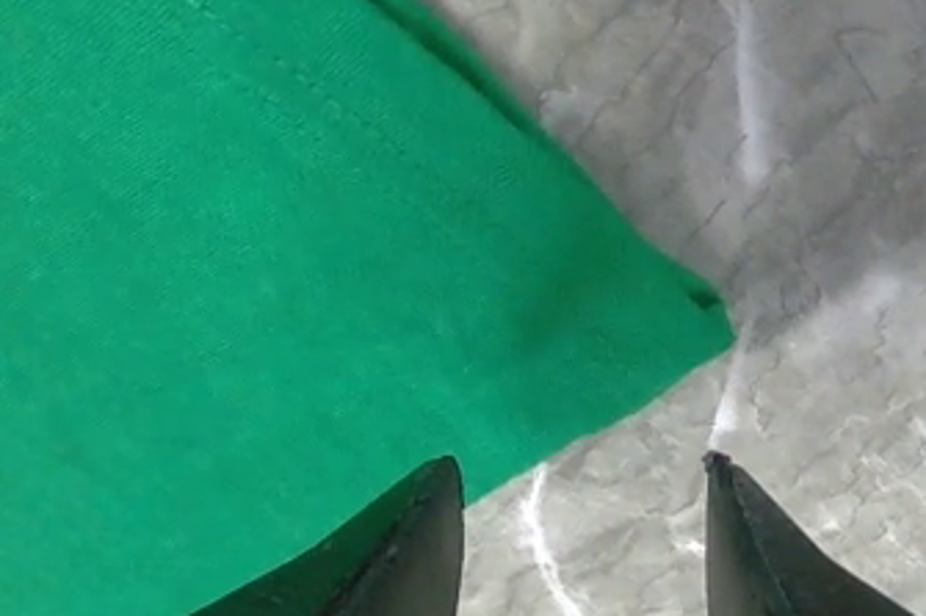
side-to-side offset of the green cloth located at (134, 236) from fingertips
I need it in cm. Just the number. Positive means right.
-6
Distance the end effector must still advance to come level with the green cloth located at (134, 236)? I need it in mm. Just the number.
28
